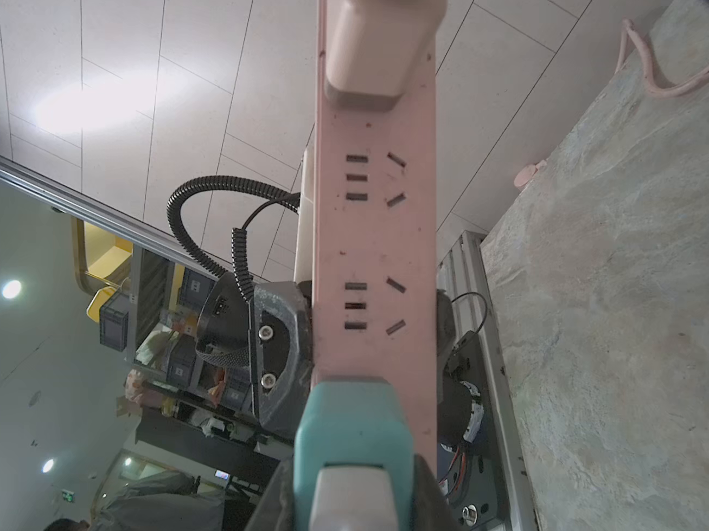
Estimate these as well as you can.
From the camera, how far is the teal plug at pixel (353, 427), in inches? 3.2 inches
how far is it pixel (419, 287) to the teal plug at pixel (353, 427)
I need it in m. 0.054 metres
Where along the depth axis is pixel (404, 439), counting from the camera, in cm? 8.0 centimetres
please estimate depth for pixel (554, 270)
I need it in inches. 14.6 inches
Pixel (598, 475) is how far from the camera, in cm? 24.6 centimetres
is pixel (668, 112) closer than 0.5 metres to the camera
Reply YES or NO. YES
